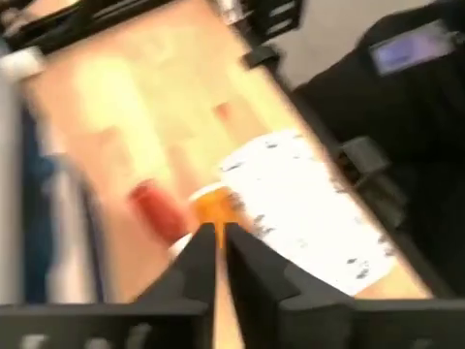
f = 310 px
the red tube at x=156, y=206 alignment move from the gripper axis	4.5 cm to the left; 9.7 cm down.
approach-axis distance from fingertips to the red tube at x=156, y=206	23.0 cm.
